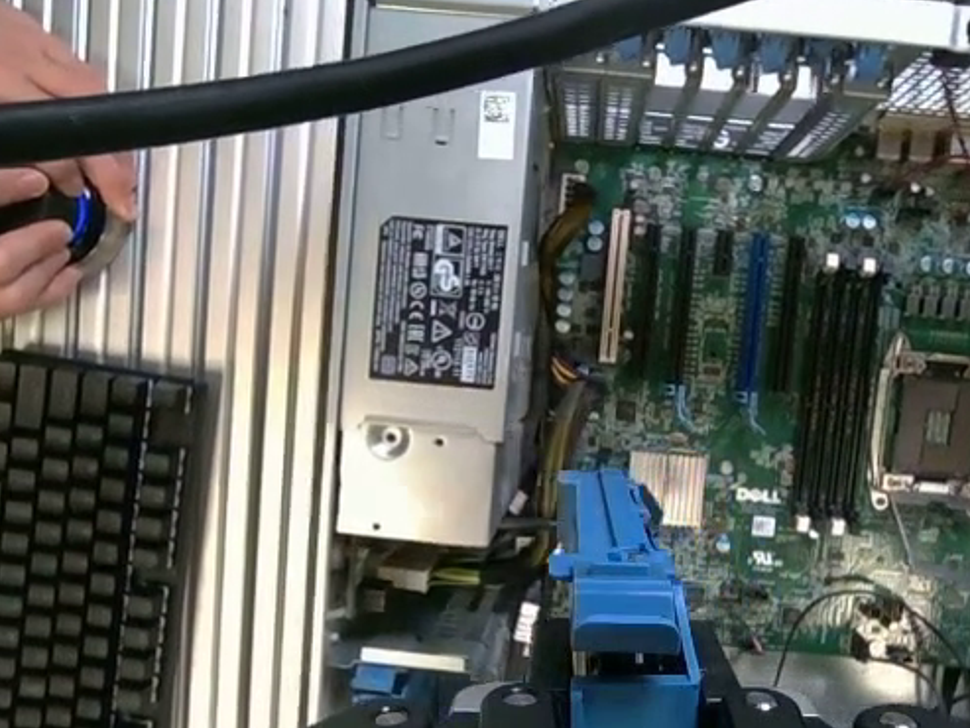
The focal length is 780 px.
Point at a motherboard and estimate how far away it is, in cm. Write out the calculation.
Position in the image: (860, 372)
Edges: (831, 652), (838, 154)
Span in pixels = sqrt((838 - 831)^2 + (652 - 154)^2) = 498 px
Physical span ≈ 29.7 cm
Depth = focal length * physical span / span in pixels = 780 * 29.7 / 498 = 46.5 cm
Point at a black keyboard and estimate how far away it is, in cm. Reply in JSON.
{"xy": [61, 601], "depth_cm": 46.7}
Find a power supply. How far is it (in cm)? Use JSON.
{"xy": [439, 325], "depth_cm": 31.0}
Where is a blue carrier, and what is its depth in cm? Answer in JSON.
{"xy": [632, 648], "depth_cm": 12.0}
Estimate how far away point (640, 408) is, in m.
0.462
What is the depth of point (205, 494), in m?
0.493
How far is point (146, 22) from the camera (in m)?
0.469
